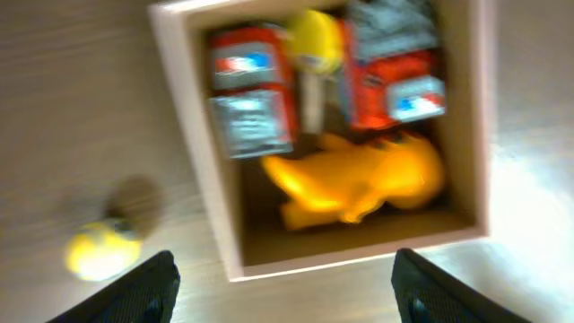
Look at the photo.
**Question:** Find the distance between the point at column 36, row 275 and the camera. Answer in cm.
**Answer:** 33.0 centimeters

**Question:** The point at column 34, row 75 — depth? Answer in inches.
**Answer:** 10.9 inches

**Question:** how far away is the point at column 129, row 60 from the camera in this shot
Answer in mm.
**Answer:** 273 millimeters

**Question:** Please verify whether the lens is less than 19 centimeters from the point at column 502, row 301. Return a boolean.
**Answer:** false

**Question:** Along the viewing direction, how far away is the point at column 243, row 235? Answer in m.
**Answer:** 0.246 meters

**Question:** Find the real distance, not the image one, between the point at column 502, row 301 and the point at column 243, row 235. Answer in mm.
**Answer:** 319 millimeters

